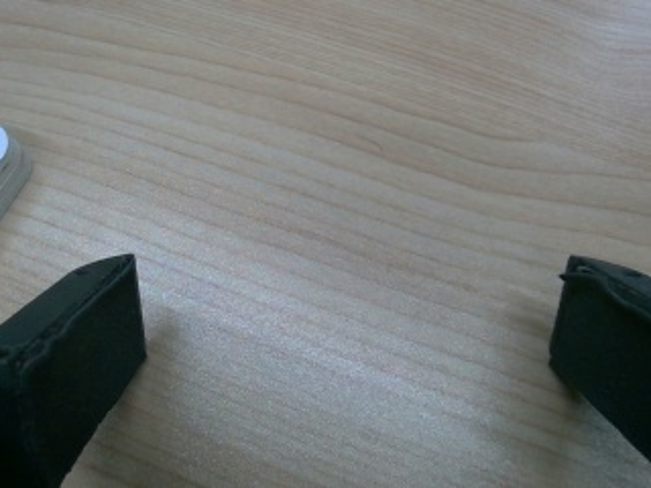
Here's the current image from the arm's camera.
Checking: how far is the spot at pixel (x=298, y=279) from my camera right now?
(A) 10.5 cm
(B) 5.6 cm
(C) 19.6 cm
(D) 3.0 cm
A
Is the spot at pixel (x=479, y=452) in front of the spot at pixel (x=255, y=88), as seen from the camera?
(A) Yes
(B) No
A
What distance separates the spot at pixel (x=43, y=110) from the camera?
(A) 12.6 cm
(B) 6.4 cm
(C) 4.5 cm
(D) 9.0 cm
A
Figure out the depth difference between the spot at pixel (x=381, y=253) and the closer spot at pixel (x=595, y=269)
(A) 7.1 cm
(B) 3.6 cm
B
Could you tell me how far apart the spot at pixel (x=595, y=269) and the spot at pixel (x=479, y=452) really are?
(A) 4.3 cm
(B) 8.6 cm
A
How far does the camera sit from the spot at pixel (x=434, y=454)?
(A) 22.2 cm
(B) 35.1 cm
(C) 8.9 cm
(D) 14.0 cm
C
